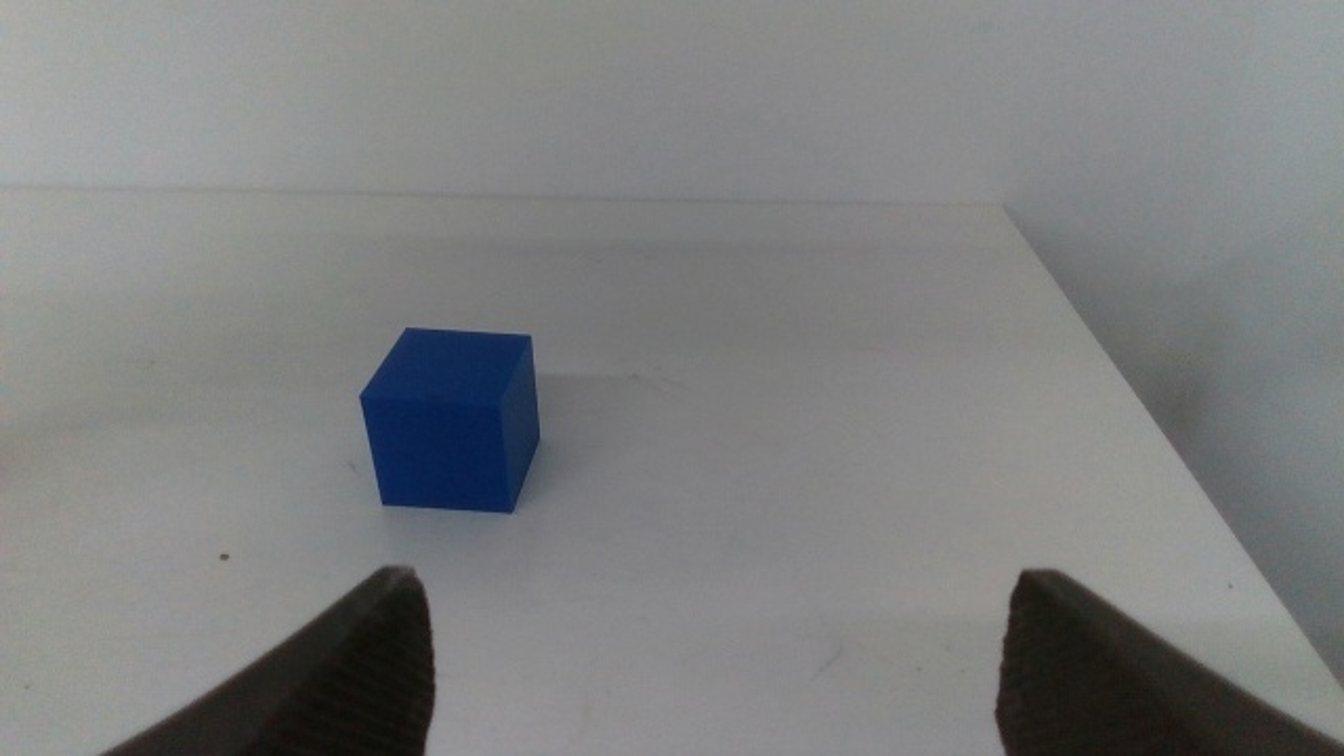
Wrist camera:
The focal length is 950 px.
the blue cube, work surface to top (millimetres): 52
